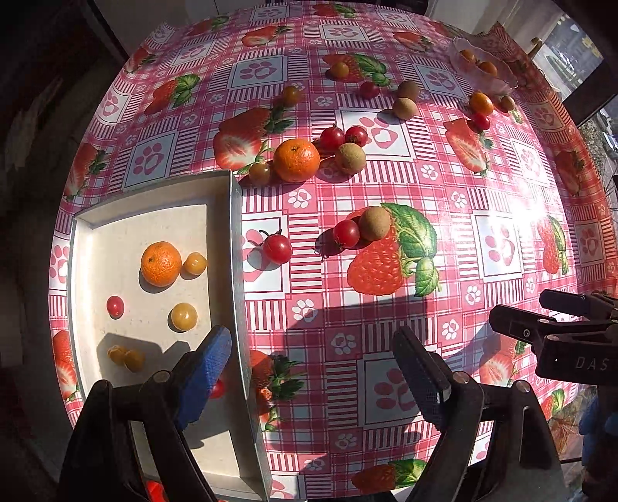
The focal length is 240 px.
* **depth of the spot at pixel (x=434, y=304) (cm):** 18.7
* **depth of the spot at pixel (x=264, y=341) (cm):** 18.6
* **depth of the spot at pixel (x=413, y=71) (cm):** 23.3
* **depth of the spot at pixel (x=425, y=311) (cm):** 18.6
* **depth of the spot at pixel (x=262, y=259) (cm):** 19.7
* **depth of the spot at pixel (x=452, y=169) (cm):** 20.8
